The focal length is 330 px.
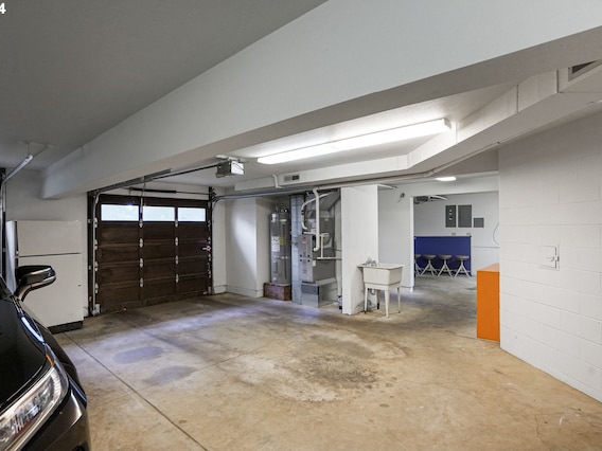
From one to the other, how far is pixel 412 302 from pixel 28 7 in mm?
6888

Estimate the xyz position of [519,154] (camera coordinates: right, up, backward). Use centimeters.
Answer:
(254, 83, -383)

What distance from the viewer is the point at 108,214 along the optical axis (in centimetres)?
628

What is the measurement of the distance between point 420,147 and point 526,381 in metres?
2.66

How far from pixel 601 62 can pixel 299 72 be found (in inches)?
56.3

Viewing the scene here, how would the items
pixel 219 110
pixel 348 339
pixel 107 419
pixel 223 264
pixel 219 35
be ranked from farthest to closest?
1. pixel 223 264
2. pixel 348 339
3. pixel 107 419
4. pixel 219 110
5. pixel 219 35

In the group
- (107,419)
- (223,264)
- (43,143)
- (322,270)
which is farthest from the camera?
(223,264)

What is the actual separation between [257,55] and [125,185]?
4383 millimetres

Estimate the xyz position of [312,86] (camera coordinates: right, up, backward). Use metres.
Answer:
(0.05, 0.66, -1.55)

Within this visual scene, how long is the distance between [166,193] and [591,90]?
22.6 ft

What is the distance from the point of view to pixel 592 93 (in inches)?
73.3

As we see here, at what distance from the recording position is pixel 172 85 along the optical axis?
89.4 inches

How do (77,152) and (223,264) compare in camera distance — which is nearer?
(77,152)

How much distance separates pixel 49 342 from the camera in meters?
1.35

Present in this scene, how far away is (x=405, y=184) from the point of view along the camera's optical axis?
818 cm

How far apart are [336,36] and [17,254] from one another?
5544 millimetres

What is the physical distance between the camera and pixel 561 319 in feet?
10.6

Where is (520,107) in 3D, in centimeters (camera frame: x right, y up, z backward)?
(142, 76, -213)

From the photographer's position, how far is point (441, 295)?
24.1ft

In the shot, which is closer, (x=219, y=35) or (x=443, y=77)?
(x=443, y=77)

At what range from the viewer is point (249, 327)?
5122mm

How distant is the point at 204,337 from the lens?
468 centimetres

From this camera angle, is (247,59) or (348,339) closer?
(247,59)
